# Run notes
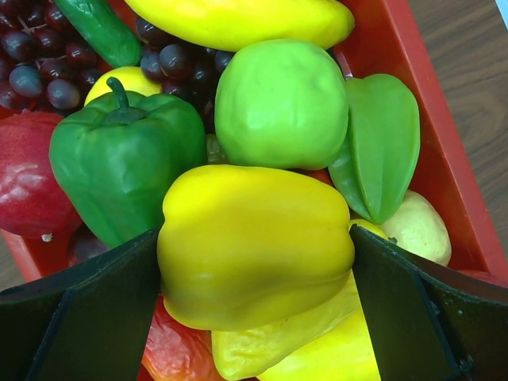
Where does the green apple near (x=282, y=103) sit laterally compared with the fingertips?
12 mm to the right
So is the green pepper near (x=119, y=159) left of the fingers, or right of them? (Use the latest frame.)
left
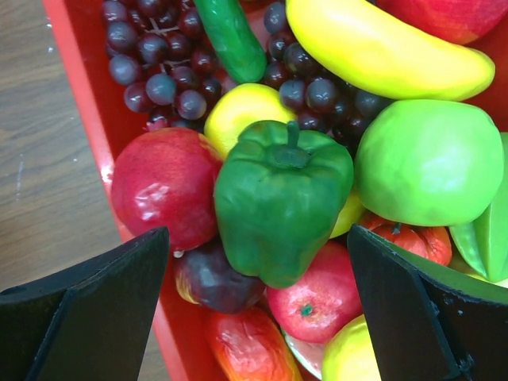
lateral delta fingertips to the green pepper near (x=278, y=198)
10 mm to the right
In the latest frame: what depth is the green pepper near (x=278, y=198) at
145 mm
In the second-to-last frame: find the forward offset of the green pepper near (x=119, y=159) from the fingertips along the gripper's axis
21 mm
